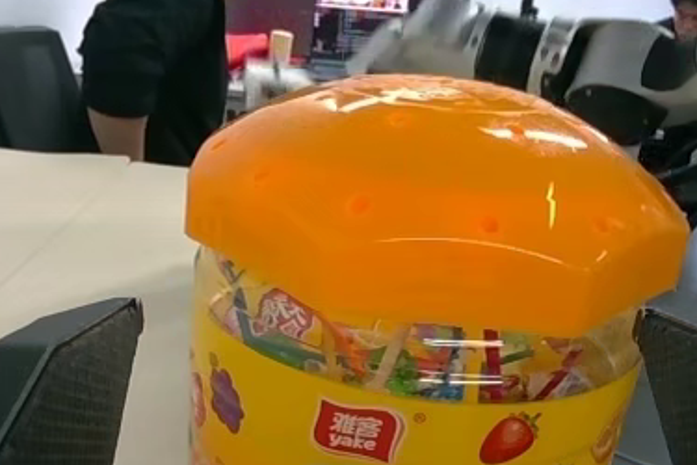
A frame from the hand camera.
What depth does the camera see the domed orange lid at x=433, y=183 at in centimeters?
15.7cm.
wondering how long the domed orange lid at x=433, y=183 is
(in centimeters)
12.2cm.
